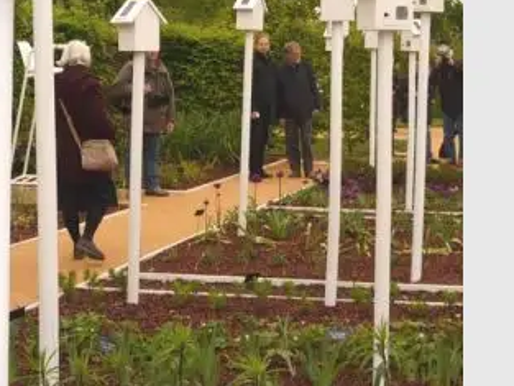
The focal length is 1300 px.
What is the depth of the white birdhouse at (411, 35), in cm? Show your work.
Opposite edges: (415, 19), (411, 52)
Physical size ≈ 30.4 cm
Size in pixels = √((415 - 411)² + (52 - 19)²) = 33 px
Depth = focal length · physical size / size in pixels = 1300 · 30.4 / 33 = 1197.6 cm
